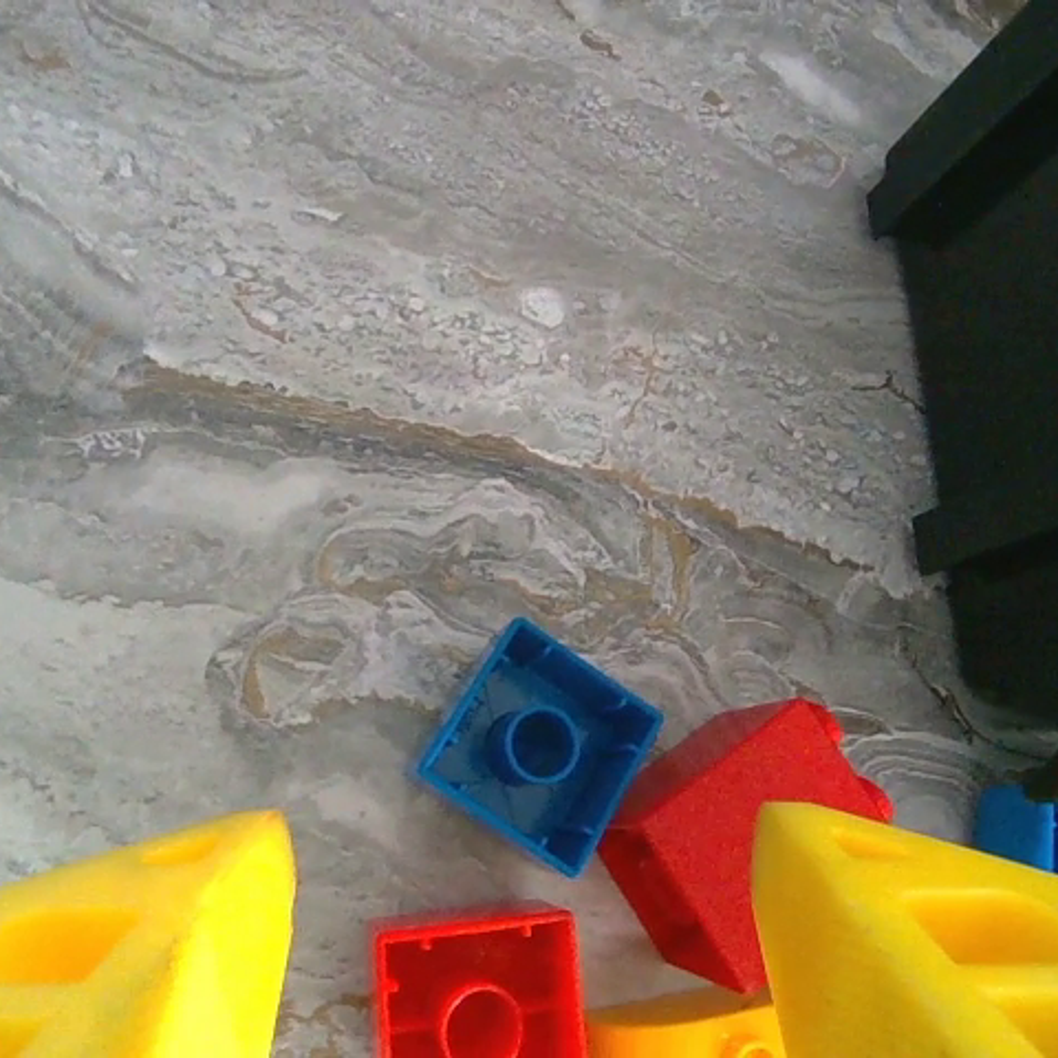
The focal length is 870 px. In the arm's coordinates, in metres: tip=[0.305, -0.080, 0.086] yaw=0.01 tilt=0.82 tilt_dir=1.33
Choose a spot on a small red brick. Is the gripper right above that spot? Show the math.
Small red brick: at (479, 988)
Where the gripper would land: (418, 849)
Offset right in the picture ≈ 0.007 m
Offset up in the picture ≈ -0.020 m
Picture right, in the arm's axes = (cos(yaw), sin(yaw)) = (cos(0.01), sin(0.01)) = (1.000, 0.010)
Picture up, in the arm's axes = (-sin(yaw), cos(yaw)) = (-0.010, 1.000)
Move = offset right × picture right + offset up × picture up = 0.007 × (1.000, 0.010) + (-0.020) × (-0.010, 1.000) = (0.007, -0.020) m
Goal = tip + move = (0.305, -0.080) + (0.007, -0.020) = (0.312, -0.100) m
Distance to move = √(0.007² + (-0.020)²) = 0.021 m
Lined up (within 0.02 m)? 0.021 ≥ 0.02, so no
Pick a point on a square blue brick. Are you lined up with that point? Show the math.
Square blue brick: at (536, 743)
Where the gripper would land: (418, 849)
Offset right in the picture ≈ 0.018 m
Offset up in the picture ≈ 0.018 m
Picture right, in the arm's axes = (cos(yaw), sin(yaw)) = (cos(0.01), sin(0.01)) = (1.000, 0.010)
Picture up, in the arm's axes = (-sin(yaw), cos(yaw)) = (-0.010, 1.000)
Move = offset right × picture right + offset up × picture up = 0.018 × (1.000, 0.010) + 0.018 × (-0.010, 1.000) = (0.018, 0.018) m
Goal = tip + move = (0.305, -0.080) + (0.018, 0.018) = (0.323, -0.062) m
Distance to move = √(0.018² + 0.018²) = 0.025 m
Lined up (within 0.02 m)? 0.025 ≥ 0.02, so no
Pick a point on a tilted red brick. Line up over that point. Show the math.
Tilted red brick: at (728, 834)
Where the gripper would land: (418, 849)
Offset right in the picture ≈ 0.046 m
Offset up in the picture ≈ 0.003 m
Picture right, in the arm's axes = (cos(yaw), sin(yaw)) = (cos(0.01), sin(0.01)) = (1.000, 0.010)
Picture up, in the arm's axes = (-sin(yaw), cos(yaw)) = (-0.010, 1.000)
Move = offset right × picture right + offset up × picture up = 0.046 × (1.000, 0.010) + 0.003 × (-0.010, 1.000) = (0.046, 0.003) m
Goal = tip + move = (0.305, -0.080) + (0.046, 0.003) = (0.351, -0.077) m
Distance to move = √(0.046² + 0.003²) = 0.046 m
Lined up to begin with (within 0.02 m)? 0.046 ≥ 0.02, so no
